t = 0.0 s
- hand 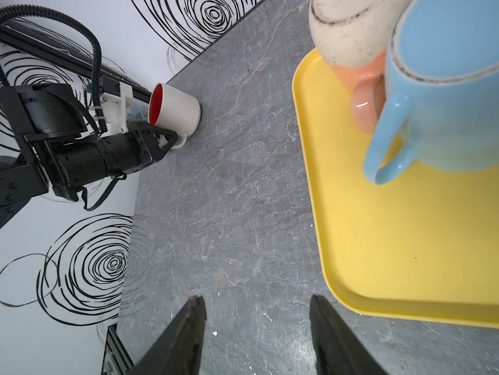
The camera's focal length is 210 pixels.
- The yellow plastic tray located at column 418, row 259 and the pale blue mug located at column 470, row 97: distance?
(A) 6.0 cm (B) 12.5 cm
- B
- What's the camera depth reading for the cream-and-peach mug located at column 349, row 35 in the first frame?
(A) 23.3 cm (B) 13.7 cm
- B
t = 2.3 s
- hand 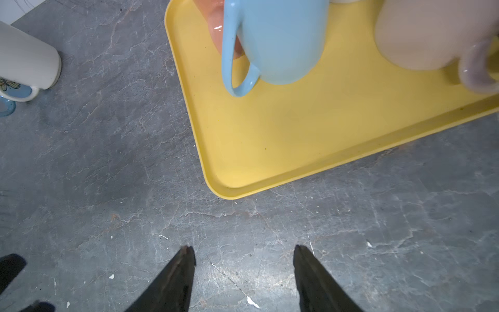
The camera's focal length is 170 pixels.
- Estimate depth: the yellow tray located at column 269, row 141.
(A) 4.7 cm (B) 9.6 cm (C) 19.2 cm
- C
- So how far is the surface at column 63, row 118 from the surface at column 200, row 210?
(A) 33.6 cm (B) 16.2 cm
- A
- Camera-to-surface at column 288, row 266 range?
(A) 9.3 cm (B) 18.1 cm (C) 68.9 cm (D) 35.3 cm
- B
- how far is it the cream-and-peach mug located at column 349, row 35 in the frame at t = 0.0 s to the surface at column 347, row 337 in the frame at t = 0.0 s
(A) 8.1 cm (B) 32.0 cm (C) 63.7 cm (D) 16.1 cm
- D
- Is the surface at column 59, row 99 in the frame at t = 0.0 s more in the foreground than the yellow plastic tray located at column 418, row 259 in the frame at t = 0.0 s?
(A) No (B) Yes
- A
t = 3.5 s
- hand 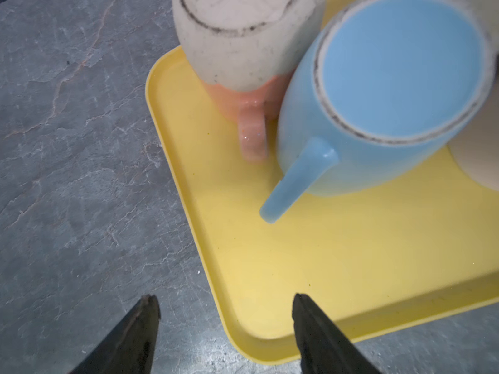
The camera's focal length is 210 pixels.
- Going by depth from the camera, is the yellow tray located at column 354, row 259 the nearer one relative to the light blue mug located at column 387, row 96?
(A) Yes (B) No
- B
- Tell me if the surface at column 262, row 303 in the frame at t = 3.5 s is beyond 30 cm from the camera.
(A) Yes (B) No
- B
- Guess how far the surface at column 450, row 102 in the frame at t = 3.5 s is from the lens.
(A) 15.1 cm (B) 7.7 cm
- B
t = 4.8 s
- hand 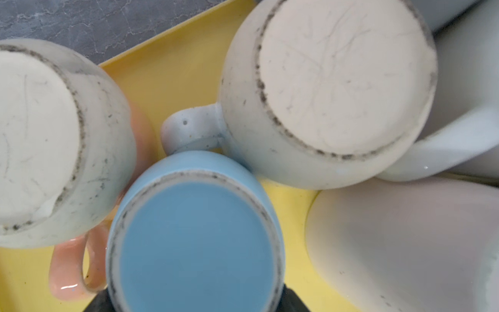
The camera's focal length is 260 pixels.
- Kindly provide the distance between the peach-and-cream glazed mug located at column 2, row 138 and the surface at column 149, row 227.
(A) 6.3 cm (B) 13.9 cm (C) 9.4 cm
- A
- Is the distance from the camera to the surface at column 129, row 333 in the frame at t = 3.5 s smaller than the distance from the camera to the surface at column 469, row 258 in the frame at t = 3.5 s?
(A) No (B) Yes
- B
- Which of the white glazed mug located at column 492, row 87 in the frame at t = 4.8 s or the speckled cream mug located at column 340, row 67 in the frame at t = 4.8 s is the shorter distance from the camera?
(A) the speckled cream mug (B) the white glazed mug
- A
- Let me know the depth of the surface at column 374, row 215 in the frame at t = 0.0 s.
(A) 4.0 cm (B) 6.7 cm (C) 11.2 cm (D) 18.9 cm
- D
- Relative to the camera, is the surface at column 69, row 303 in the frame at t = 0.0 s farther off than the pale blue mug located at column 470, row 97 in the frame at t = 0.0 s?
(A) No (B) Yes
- B
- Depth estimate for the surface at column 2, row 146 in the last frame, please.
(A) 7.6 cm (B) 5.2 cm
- A
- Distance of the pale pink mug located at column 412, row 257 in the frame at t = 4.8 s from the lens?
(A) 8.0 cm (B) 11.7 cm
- B
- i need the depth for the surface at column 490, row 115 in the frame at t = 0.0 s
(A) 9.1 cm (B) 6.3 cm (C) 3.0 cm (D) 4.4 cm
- A
